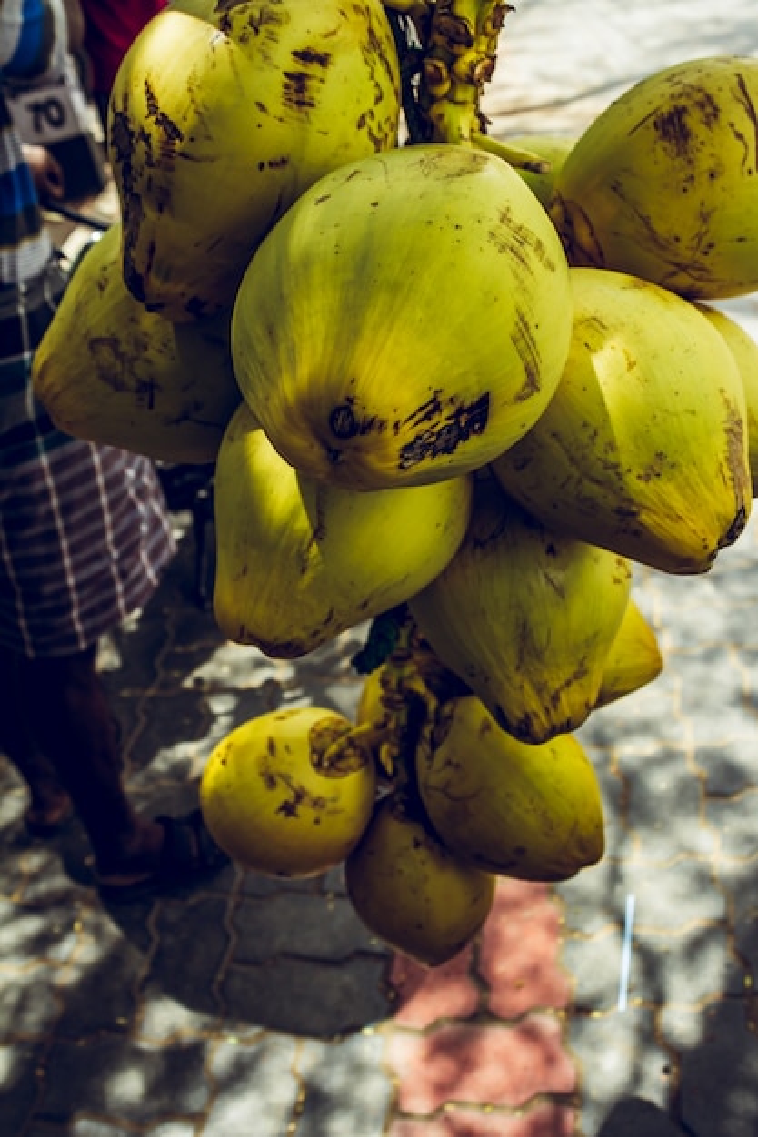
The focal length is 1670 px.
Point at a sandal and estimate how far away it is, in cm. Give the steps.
Location: (171, 863)
Edge pixels: (104, 899), (211, 838)
Size in pixels = sqrt((211 - 104)^2 + (899 - 838)^2) = 123 px
True size: about 21.0 cm
Depth = focal length * true size / size in pixels = 1670 * 21.0 / 123 = 285.1 cm
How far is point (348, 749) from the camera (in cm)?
172.3
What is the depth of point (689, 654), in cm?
322.7
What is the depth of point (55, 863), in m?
2.929
